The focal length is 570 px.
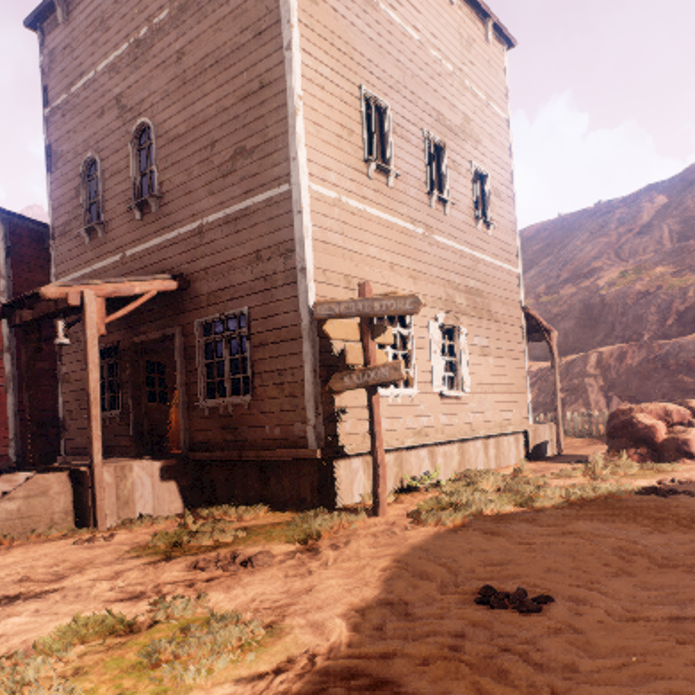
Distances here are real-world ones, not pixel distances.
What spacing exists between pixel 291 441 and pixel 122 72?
335 inches

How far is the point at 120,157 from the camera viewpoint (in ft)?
40.4

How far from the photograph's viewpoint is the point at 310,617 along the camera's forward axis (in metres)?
4.23

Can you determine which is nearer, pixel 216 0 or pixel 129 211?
pixel 216 0

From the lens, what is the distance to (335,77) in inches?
391

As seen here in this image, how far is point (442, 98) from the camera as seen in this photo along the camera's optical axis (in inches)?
502

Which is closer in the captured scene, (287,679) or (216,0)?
(287,679)

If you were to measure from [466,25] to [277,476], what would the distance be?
11437 millimetres

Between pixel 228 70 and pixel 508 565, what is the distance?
9.00 metres

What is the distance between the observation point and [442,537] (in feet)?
20.0

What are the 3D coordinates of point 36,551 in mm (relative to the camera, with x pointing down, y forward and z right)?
(2662, 7445, -3978)

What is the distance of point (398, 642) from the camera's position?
11.6 feet

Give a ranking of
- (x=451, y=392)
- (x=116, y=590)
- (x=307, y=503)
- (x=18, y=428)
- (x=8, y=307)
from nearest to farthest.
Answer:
(x=116, y=590) < (x=307, y=503) < (x=8, y=307) < (x=451, y=392) < (x=18, y=428)

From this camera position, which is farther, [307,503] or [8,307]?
[8,307]

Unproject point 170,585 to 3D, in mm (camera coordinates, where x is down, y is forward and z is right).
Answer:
(2226, 5230, -1634)

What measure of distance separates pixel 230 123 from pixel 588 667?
9.53 metres

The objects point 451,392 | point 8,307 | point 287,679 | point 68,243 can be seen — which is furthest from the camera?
point 68,243

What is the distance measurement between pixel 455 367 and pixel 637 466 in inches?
163

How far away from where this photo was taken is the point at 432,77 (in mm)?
12464

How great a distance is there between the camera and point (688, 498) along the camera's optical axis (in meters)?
7.17

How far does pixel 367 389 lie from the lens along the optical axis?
789 cm

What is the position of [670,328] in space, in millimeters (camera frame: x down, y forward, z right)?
(-829, 26070, 15348)

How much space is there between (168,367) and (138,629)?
9101mm
